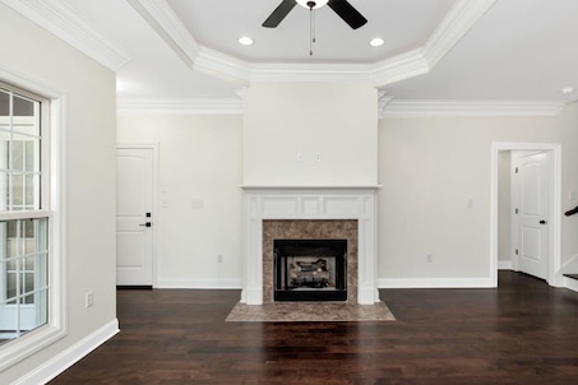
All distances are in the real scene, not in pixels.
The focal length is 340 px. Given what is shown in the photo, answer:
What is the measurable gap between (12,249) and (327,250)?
2.89m

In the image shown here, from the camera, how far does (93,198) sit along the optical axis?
3.13m

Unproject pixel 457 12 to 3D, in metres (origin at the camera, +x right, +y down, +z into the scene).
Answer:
(1.38, -1.46, 2.72)

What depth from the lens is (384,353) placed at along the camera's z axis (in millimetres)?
2655

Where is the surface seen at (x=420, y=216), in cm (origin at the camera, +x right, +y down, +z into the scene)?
(190, 35, 470)

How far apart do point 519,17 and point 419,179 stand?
2.52 m

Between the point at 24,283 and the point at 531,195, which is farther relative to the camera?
the point at 531,195

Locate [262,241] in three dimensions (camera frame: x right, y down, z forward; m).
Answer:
(-0.30, 0.61, 4.15)

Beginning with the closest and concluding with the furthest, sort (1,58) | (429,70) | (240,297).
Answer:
(1,58) < (429,70) < (240,297)

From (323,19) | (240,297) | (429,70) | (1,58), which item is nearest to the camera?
(1,58)

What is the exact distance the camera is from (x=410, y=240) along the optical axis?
15.4 ft

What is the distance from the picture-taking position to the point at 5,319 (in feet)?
7.92

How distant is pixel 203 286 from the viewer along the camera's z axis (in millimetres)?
4876

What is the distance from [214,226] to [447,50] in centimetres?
359

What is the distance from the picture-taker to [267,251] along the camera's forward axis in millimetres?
4163

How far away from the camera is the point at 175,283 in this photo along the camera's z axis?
4.92 metres

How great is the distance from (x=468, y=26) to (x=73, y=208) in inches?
137

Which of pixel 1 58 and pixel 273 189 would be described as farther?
pixel 273 189

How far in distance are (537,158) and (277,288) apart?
14.6ft

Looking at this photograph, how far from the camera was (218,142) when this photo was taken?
4.95 meters

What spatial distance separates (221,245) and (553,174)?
490 centimetres

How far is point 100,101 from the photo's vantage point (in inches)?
127
